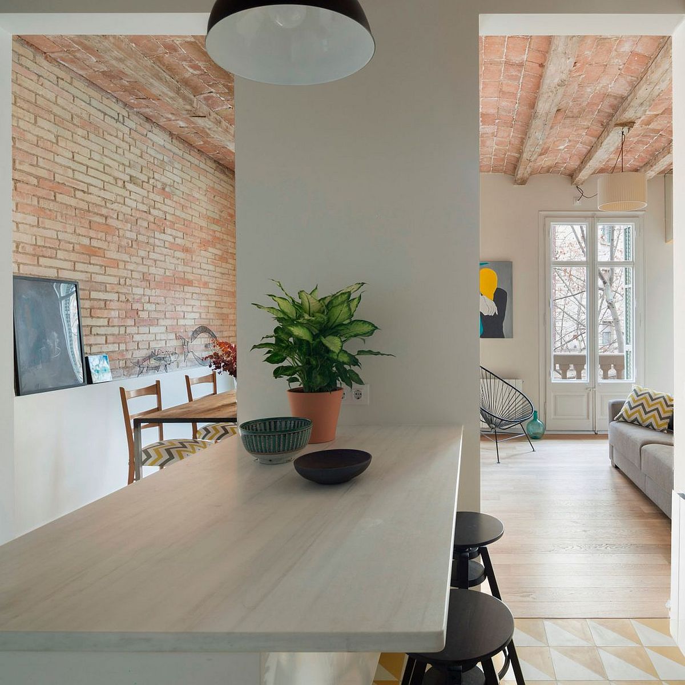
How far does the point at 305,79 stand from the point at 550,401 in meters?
5.97

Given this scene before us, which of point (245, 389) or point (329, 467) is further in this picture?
point (245, 389)

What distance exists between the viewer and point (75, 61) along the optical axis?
346cm

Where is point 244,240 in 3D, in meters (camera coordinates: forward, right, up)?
(2.21, -0.42, 0.43)

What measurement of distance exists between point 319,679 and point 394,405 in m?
1.24

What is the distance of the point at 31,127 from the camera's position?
3297 mm

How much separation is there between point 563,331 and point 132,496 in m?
6.30

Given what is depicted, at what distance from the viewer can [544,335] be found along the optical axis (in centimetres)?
659

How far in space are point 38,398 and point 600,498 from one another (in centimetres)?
412

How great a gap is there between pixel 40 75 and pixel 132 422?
239 centimetres

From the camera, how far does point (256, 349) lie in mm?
2203

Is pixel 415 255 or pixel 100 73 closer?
pixel 415 255

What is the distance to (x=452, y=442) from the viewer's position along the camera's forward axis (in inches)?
73.0

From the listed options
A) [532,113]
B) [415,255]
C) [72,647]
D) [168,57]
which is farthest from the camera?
[532,113]

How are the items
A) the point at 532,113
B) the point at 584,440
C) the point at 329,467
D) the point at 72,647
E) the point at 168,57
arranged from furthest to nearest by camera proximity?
1. the point at 584,440
2. the point at 532,113
3. the point at 168,57
4. the point at 329,467
5. the point at 72,647

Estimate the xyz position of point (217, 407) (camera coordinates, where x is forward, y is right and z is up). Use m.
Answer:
(3.53, -0.85, -0.44)

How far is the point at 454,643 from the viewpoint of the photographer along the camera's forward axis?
1.16m

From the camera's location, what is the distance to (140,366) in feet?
14.2

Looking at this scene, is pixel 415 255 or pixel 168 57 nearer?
pixel 415 255

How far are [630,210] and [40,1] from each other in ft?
20.0

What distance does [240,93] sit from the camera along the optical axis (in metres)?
2.20

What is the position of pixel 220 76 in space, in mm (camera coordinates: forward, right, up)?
(3660, -856, 1857)

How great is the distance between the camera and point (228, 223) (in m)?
6.17
